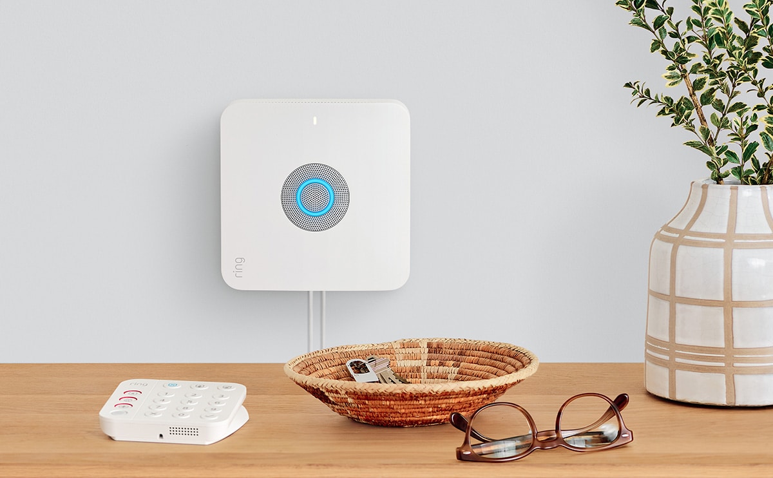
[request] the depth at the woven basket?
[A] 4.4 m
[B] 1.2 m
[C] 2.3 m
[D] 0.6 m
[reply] B
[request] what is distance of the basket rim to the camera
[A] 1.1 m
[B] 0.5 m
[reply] A
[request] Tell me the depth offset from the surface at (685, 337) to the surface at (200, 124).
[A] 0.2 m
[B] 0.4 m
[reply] A
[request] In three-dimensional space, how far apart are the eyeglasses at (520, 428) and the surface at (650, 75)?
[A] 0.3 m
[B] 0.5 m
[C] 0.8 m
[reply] B
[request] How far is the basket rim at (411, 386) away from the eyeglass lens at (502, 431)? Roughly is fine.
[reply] 0.1 m
